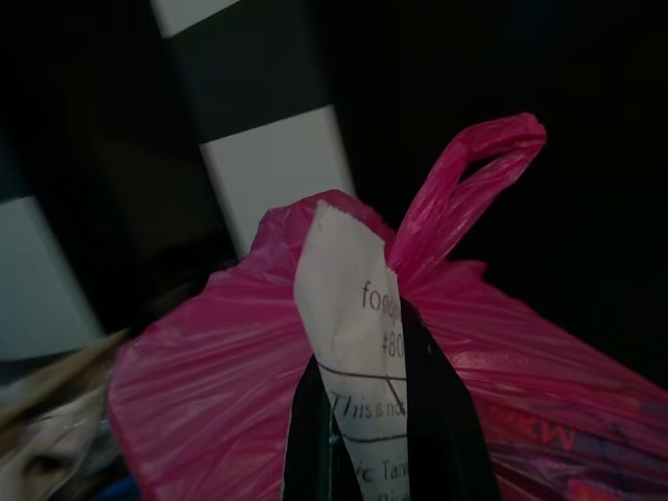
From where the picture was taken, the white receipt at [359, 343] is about 6 centimeters away.
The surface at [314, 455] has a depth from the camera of 6 centimeters.
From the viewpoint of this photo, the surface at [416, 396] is 7 centimeters away.
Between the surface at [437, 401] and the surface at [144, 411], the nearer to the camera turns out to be the surface at [437, 401].
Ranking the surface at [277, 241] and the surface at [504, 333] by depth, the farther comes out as the surface at [277, 241].
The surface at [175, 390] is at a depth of 13 centimeters.
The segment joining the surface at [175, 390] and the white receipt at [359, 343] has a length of 9 centimeters.
